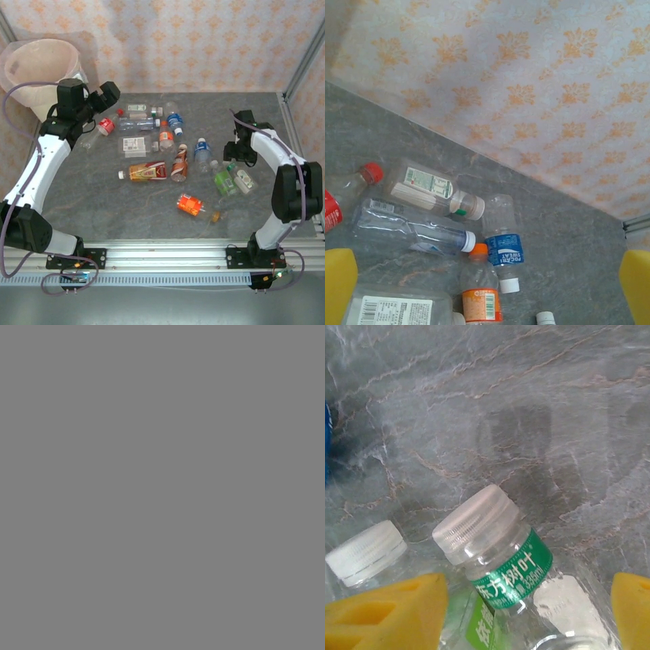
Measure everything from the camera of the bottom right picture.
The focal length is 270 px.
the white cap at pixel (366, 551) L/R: left
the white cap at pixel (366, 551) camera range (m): 0.12
